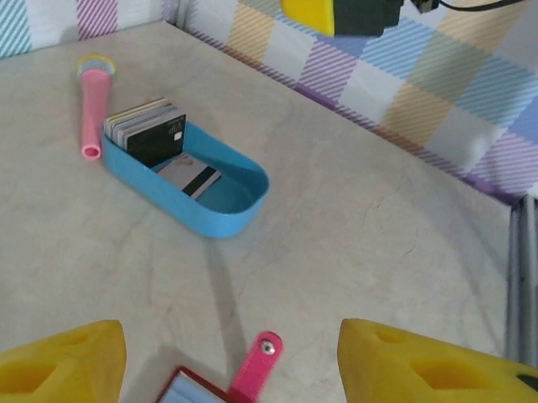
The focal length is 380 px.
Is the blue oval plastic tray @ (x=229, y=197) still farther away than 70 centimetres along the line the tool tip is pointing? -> no
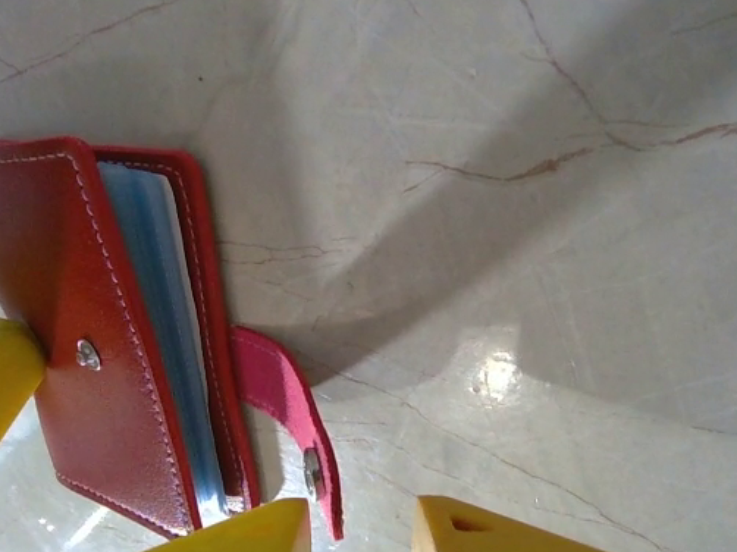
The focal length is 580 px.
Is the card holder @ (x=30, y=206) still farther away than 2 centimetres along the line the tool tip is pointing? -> yes
